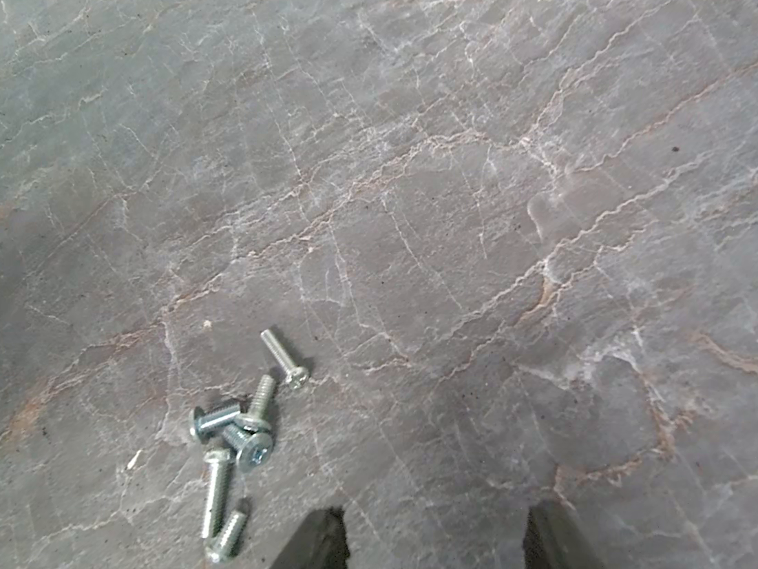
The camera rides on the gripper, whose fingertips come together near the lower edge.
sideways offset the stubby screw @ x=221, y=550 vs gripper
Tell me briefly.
6.4 centimeters left to line up with the stubby screw @ x=221, y=550.

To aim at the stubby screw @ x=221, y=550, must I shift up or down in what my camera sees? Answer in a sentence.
Move the hand down.

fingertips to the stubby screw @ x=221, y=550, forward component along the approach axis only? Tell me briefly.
About 2.6 centimeters, forward only.

